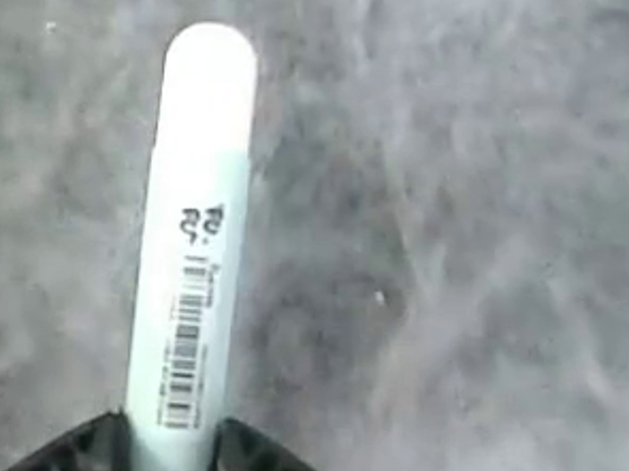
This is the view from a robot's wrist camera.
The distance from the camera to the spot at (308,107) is 14.6 centimetres.
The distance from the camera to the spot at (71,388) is 15.0 centimetres.
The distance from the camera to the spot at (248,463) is 11.8 centimetres.
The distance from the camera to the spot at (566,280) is 14.9 centimetres.
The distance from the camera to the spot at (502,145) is 14.6 centimetres.
